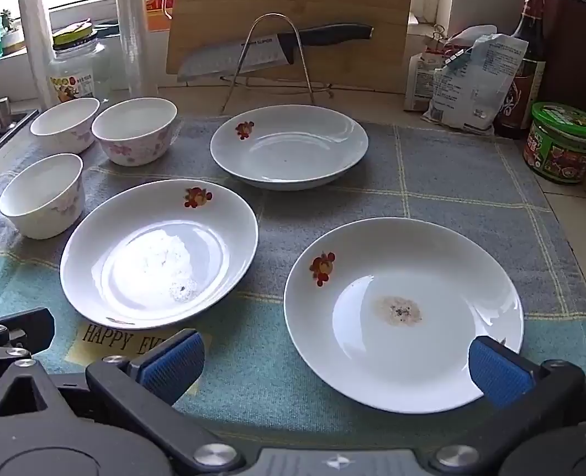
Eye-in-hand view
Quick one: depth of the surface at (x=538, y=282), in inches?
Roughly 13.1 in

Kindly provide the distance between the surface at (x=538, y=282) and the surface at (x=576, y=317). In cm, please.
Roughly 5.2 cm

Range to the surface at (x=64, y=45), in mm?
Roughly 546 mm

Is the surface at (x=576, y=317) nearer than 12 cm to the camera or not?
No

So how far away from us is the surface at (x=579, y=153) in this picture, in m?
Roughly 0.417 m

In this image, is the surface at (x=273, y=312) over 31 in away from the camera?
No

